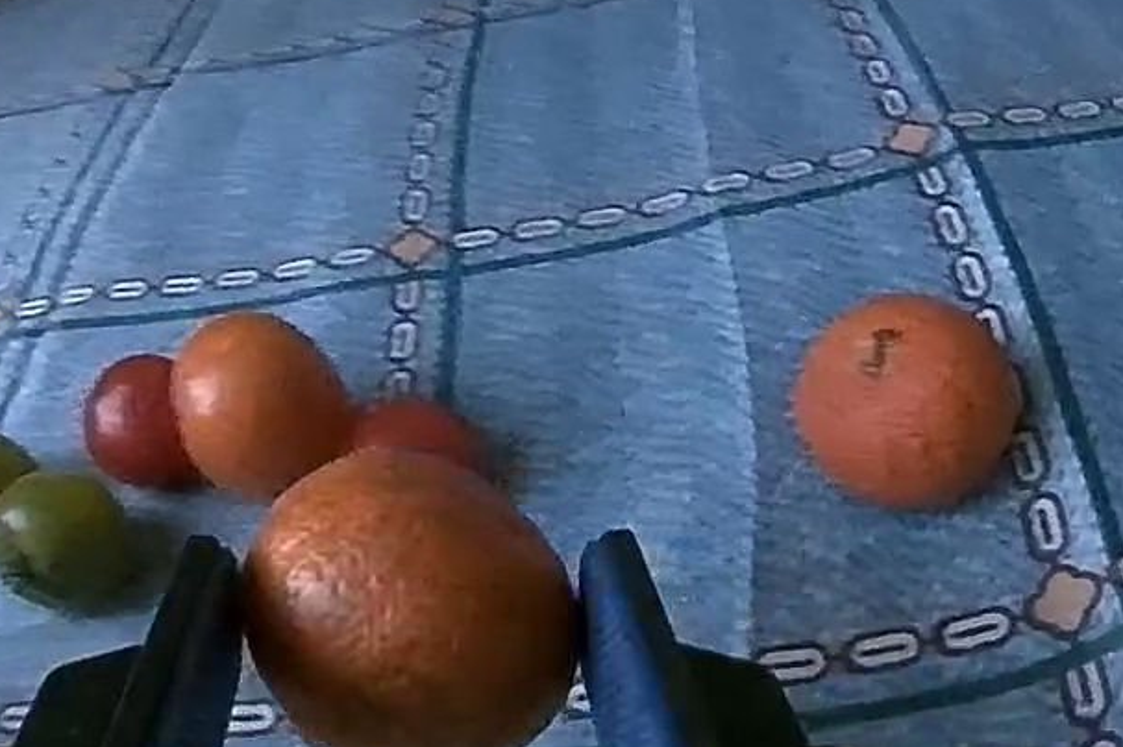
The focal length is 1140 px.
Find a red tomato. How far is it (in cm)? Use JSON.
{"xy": [126, 420], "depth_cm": 23.5}
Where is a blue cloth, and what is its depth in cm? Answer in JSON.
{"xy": [681, 52], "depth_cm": 32.3}
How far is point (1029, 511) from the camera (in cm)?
17.6
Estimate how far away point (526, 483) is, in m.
0.220
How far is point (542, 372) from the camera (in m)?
0.243
